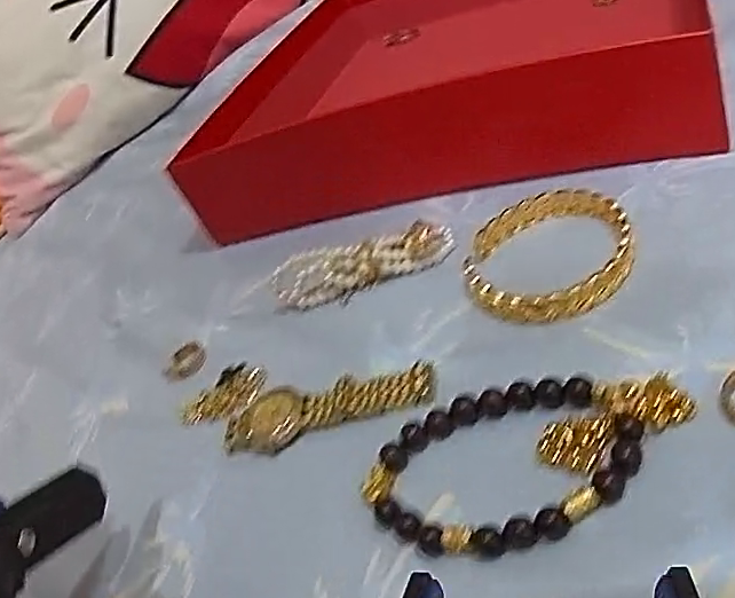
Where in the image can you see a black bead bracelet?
(511, 481)

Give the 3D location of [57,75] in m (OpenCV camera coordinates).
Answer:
(-0.280, -0.201, 0.564)

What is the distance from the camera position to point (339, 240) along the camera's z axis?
0.301 m

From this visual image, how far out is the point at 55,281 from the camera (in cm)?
44.5

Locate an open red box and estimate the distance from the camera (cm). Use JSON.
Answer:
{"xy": [476, 132], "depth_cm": 26.4}

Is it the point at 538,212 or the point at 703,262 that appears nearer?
the point at 703,262

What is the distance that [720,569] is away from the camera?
0.128 meters

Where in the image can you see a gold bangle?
(551,258)

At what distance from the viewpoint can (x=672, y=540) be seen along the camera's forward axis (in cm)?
13.9

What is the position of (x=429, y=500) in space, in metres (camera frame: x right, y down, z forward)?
(0.016, 0.052, 0.180)

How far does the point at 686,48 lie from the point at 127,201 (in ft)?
1.256

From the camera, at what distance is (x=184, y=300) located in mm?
328

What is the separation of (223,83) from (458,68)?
0.270 metres

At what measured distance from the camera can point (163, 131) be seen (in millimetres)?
582

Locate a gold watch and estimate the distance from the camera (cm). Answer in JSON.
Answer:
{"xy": [305, 407], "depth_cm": 22.4}

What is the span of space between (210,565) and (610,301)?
145mm

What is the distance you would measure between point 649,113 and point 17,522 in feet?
0.786

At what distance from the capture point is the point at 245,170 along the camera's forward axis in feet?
1.013

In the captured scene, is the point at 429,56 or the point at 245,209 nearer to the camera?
the point at 245,209

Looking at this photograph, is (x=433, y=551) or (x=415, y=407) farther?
(x=415, y=407)

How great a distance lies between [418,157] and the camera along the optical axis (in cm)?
28.0
